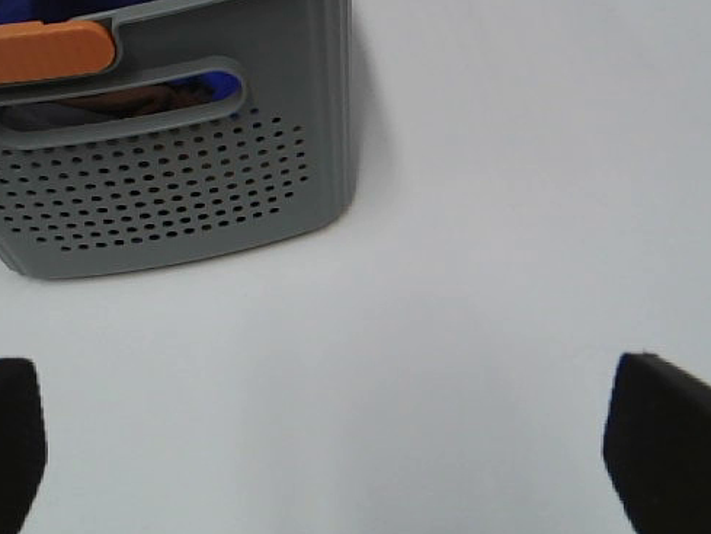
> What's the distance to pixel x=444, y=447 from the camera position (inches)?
14.8 inches
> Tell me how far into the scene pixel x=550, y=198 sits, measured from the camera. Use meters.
0.472 meters
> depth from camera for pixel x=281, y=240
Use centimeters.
46.0 centimeters
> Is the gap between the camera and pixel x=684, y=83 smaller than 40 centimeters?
Nope
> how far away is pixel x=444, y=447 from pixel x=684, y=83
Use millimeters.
335 millimeters
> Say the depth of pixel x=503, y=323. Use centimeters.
41.8 centimeters
